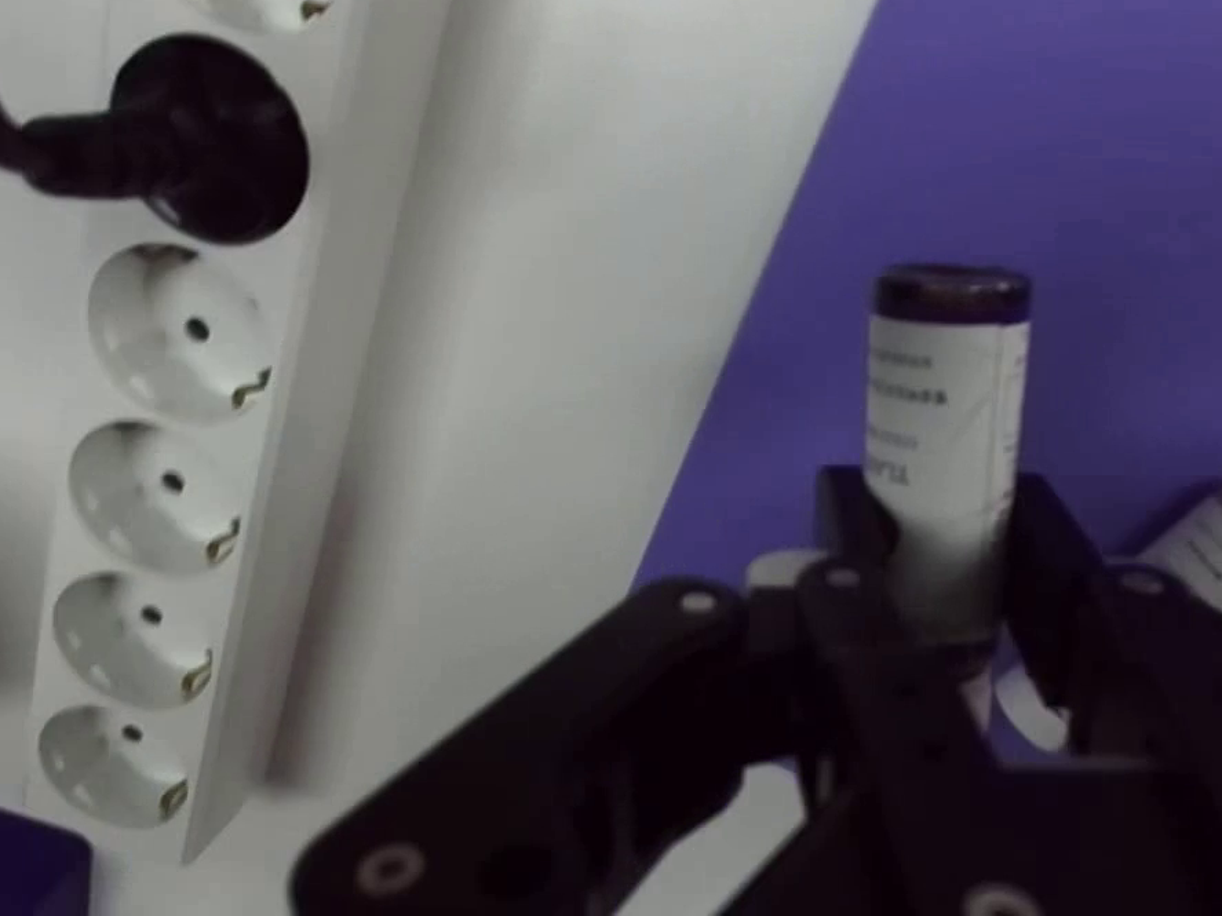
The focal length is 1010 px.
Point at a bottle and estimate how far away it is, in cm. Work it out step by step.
Pixel: (947, 408)
Opposite edges: (865, 446), (1017, 461)
Span in the image = sqrt((1017 - 865)^2 + (461 - 446)^2) = 153 px
True span: about 2.3 cm
Distance from the camera = focal length * true span / span in the image = 1010 * 2.3 / 153 = 15.2 cm
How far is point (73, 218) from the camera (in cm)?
24.4
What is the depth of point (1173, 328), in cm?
22.5
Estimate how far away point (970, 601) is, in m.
0.16
